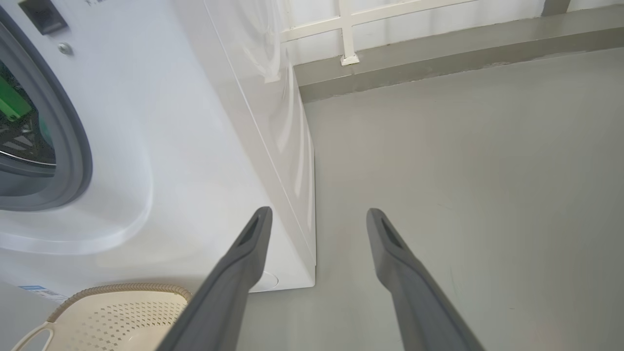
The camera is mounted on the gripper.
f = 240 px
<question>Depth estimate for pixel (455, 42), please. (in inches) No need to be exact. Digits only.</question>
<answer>34</answer>
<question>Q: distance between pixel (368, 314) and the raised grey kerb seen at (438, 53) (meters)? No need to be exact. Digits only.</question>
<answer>0.86</answer>
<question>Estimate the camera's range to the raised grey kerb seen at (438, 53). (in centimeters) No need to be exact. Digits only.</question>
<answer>83</answer>
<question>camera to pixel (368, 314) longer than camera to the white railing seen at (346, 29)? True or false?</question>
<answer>False</answer>
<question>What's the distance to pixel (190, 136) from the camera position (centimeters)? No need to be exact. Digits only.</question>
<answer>19</answer>
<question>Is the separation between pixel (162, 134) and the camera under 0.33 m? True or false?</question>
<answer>True</answer>
